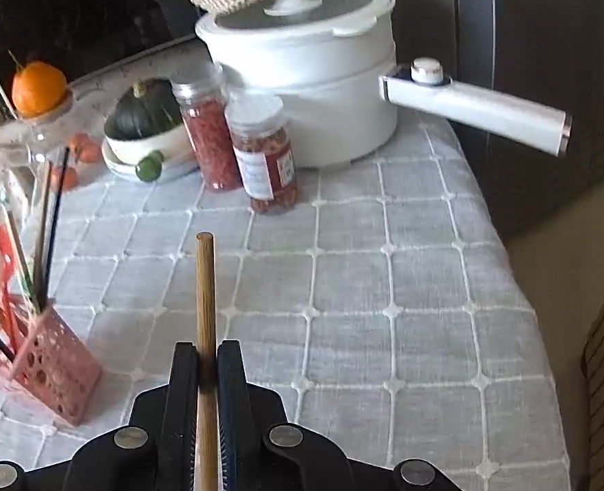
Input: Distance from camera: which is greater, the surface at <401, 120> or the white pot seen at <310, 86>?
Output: The surface at <401, 120> is deeper.
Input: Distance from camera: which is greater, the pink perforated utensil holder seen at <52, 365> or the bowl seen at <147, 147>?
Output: The bowl is deeper.
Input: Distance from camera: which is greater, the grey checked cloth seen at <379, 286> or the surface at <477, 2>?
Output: The surface at <477, 2> is deeper.
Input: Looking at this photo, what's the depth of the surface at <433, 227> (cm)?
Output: Somewhere near 41.4 cm.
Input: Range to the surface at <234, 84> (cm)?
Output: The depth is 42.6 cm.
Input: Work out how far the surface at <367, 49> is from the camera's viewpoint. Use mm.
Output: About 399 mm from the camera.
